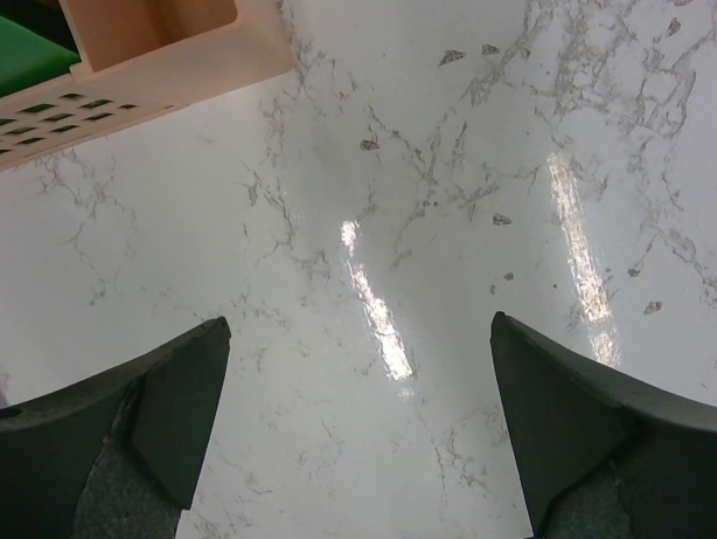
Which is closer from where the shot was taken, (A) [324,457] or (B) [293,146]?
(B) [293,146]

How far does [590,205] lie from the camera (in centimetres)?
25.3

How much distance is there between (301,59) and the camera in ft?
0.81

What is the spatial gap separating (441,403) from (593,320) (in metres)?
0.10

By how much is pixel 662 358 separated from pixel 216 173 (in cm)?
28.6

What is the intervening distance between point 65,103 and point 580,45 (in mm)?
249

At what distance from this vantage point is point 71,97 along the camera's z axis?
19.7 cm

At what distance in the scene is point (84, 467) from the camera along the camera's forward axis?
7.3 centimetres

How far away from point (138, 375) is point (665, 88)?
276mm

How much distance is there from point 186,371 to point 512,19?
23.1 cm

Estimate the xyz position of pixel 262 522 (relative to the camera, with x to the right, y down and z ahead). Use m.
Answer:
(-0.068, 0.178, 0.321)

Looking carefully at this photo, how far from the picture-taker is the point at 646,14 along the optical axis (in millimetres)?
229

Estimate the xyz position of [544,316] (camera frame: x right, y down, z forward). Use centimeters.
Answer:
(11.1, 2.8, 27.0)

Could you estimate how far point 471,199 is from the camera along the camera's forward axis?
10.14 inches

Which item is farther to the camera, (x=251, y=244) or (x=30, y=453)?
(x=251, y=244)

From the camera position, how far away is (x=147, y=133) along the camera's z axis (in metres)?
0.26

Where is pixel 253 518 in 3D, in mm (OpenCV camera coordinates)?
(-74, 176, 321)

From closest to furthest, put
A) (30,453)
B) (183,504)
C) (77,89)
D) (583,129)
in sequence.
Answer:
(30,453) → (183,504) → (77,89) → (583,129)

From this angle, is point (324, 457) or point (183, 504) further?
point (324, 457)

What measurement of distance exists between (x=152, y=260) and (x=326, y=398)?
0.454ft

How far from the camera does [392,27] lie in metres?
0.24

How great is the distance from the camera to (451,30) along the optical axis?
23.8 centimetres

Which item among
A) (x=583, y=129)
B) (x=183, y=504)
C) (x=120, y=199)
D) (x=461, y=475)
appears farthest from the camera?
(x=461, y=475)
